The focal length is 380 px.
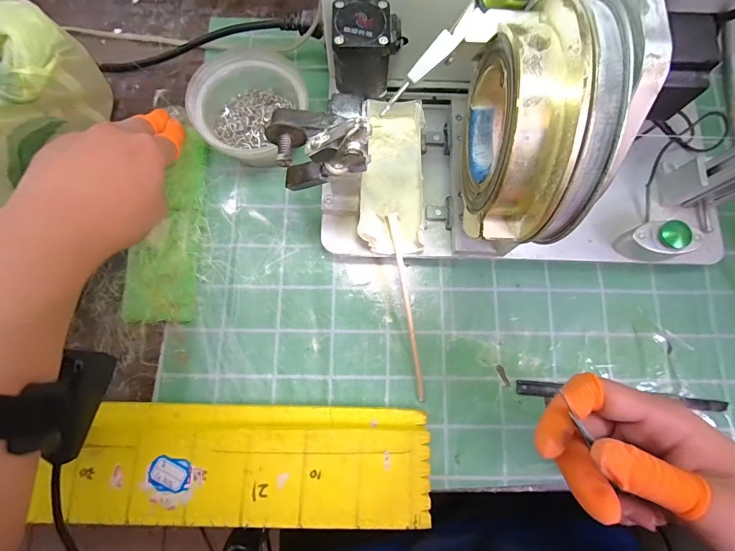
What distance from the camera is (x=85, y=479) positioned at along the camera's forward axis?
0.899 ft

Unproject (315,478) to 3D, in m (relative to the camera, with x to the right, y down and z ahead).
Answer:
(-0.038, 0.149, 0.277)

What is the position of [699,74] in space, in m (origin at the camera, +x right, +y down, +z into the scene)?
(0.222, -0.135, 0.252)

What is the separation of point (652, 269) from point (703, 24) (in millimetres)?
187

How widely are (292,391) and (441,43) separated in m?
0.266

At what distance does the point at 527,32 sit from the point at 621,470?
0.690ft

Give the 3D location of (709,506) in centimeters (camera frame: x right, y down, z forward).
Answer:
(16.3, 11.0, 17.9)

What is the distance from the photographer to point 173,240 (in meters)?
0.327

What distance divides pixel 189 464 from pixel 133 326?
0.408ft

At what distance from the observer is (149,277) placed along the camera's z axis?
318mm

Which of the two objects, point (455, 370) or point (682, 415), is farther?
point (455, 370)

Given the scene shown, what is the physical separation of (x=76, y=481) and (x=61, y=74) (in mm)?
310

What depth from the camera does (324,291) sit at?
0.333 meters

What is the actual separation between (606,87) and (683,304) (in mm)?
281

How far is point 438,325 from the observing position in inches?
12.98

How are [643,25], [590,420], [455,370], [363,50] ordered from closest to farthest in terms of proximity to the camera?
[643,25]
[590,420]
[363,50]
[455,370]

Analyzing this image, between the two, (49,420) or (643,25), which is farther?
(49,420)

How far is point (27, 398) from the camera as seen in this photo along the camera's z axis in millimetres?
200

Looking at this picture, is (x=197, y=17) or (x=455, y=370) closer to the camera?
(x=455, y=370)

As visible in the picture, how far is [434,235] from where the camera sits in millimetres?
325

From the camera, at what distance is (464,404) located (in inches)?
12.41

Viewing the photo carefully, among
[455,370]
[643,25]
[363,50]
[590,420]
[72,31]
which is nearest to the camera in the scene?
[643,25]

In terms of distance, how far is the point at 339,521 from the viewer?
27.1 cm
